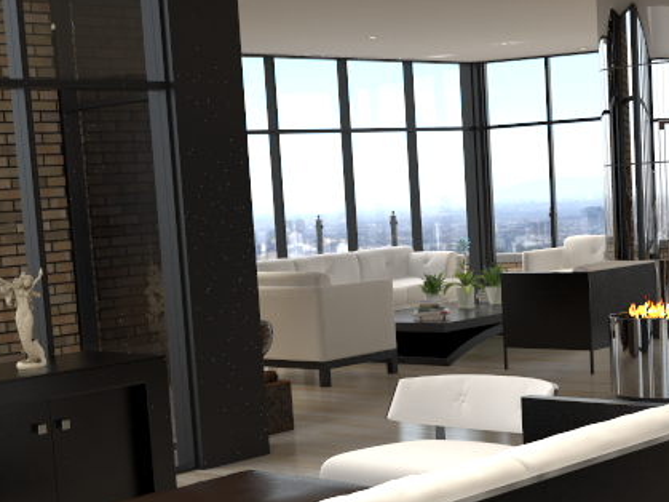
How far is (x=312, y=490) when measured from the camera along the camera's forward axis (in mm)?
4496

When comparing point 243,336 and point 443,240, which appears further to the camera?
point 443,240

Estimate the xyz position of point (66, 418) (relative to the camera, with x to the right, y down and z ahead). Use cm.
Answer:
(-117, 73, 615)

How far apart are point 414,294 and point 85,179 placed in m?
6.66

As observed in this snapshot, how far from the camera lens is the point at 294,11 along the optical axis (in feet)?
34.2

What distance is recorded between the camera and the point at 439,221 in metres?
15.2

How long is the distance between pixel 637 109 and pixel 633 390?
1.74 m

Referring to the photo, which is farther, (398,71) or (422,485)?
(398,71)

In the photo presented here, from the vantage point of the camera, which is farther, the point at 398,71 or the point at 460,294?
the point at 398,71

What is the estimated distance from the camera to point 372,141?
14.5 meters

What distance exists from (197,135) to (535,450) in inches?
177

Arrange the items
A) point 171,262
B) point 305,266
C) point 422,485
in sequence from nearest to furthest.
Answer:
point 422,485, point 171,262, point 305,266

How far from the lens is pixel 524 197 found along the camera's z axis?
15.5 m

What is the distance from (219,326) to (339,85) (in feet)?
22.6

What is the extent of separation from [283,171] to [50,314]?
6842mm

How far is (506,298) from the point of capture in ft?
35.1

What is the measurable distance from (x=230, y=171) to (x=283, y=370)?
13.9ft

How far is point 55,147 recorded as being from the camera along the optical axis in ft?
22.9

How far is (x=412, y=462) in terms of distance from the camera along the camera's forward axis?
5.05 m

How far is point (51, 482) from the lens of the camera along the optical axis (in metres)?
6.09

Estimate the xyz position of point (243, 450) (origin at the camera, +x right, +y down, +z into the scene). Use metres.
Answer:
(-0.50, 1.09, 7.68)

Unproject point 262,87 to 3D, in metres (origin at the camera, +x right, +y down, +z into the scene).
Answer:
(-0.67, -1.52, 13.40)

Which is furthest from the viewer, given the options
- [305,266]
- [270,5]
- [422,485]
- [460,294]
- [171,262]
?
[305,266]
